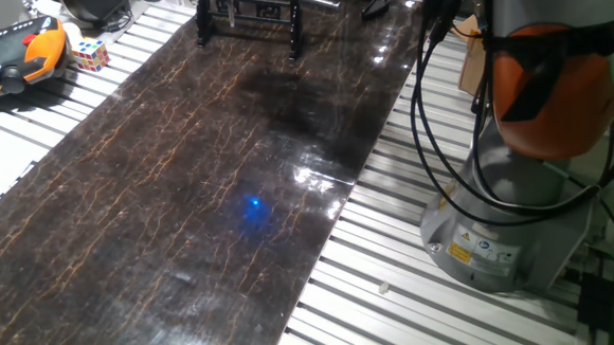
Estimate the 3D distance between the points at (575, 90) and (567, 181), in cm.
11.4
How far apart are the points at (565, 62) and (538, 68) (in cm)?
2.3
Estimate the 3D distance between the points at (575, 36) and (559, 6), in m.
0.031
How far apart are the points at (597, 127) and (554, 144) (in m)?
0.040
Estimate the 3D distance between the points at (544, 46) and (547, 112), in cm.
6.5
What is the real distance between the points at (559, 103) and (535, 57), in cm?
5.0
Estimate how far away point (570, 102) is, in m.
0.469
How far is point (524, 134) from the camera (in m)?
0.505
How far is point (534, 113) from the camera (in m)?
0.489
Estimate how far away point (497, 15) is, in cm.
50.1
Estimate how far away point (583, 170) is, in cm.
50.6
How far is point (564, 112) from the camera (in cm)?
47.4
